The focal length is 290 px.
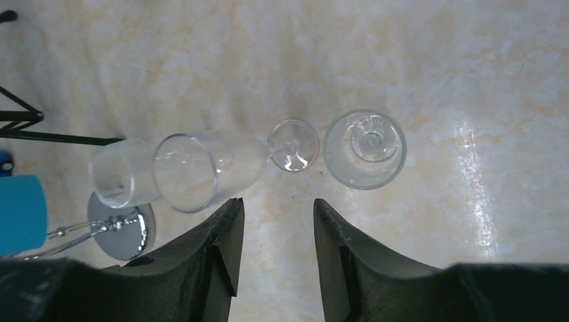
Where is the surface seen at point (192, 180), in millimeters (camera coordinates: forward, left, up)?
(193, 62, -12)

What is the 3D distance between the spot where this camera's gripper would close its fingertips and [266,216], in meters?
0.27

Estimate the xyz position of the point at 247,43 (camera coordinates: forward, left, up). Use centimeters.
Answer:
(38.5, 5.0, 15.9)

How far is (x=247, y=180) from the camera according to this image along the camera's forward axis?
0.778 ft

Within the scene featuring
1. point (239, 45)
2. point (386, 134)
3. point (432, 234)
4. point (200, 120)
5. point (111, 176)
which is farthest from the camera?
point (200, 120)

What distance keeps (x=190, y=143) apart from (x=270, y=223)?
0.25m

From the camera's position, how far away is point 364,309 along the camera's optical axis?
61mm

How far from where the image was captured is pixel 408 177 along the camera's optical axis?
0.33 m

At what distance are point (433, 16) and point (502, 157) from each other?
0.17 metres

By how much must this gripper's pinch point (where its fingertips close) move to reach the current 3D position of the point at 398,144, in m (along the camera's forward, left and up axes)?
(0.085, -0.096, 0.035)

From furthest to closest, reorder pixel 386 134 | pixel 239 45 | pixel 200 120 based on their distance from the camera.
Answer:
pixel 200 120 > pixel 239 45 > pixel 386 134

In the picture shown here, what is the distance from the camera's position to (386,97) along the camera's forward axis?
0.33 meters

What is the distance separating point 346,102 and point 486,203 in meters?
0.19

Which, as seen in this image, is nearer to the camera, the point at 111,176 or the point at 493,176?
the point at 111,176

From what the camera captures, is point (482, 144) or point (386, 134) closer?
point (386, 134)

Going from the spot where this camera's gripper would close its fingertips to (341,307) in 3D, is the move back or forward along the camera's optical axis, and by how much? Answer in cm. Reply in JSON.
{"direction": "back", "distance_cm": 6.9}

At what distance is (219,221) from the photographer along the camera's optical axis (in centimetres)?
10.6

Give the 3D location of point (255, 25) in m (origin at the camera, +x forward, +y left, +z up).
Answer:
(0.377, 0.038, 0.179)

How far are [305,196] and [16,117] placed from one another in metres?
0.53

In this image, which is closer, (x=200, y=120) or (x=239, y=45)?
(x=239, y=45)

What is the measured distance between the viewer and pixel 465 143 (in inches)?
12.13

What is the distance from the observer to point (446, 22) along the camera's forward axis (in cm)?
29.9

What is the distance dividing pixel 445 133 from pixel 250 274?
32.7 cm

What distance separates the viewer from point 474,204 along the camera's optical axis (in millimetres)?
313

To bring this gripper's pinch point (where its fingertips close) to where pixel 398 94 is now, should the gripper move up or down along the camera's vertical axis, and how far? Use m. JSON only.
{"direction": "up", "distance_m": 0.098}

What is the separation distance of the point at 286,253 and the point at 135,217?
270 millimetres

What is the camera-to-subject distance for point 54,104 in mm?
550
